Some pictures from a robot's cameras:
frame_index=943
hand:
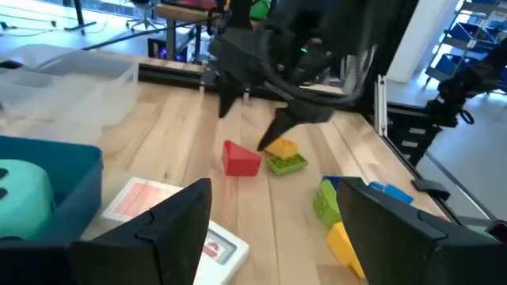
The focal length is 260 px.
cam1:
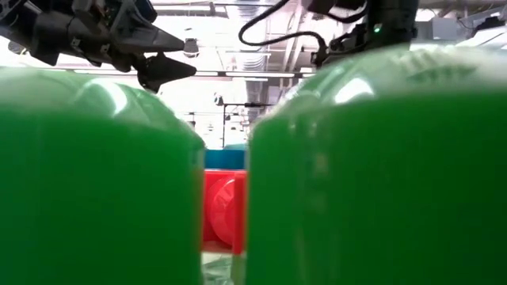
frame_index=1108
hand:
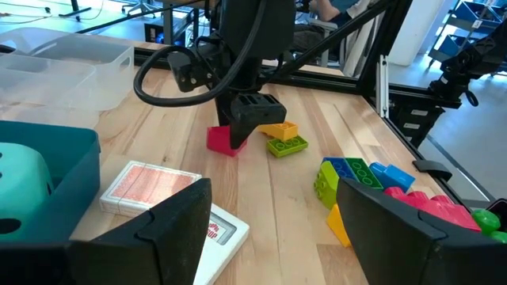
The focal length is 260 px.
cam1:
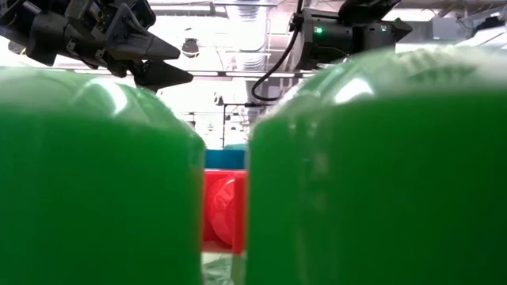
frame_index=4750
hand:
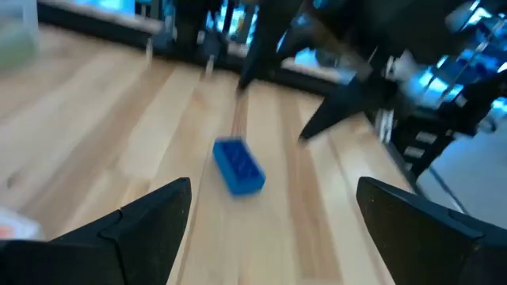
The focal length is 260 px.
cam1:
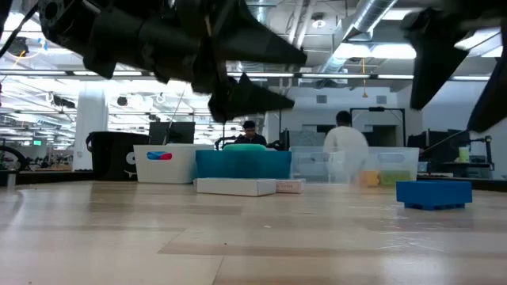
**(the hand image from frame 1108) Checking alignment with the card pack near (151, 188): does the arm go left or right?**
Left

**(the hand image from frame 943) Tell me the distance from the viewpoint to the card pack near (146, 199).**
0.293 m

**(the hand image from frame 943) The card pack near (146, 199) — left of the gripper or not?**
Yes

